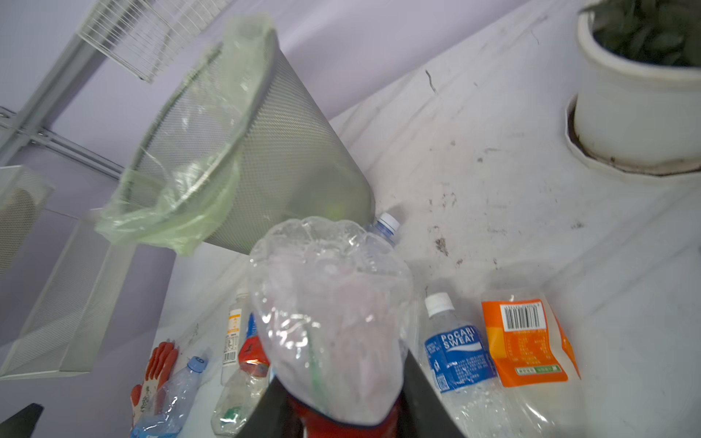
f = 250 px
What's the depth to the surface at (570, 173) (cm)? Number only.
31.5

Find the depth of the surface at (439, 111). In cm, please. Number only.
46.2

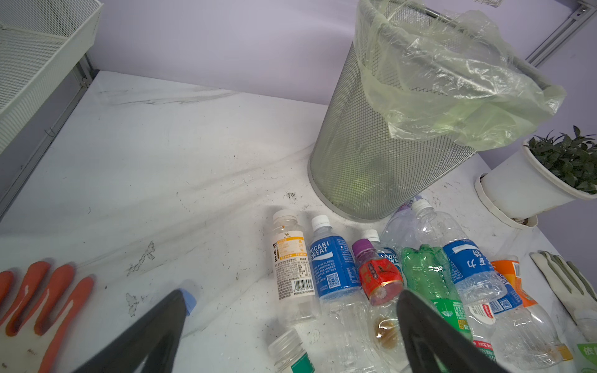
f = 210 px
What's the depth to the surface at (220, 55) (cm)? Number only.
51.5

Find the depth of the surface at (80, 146). In cm, please. Number only.
36.3

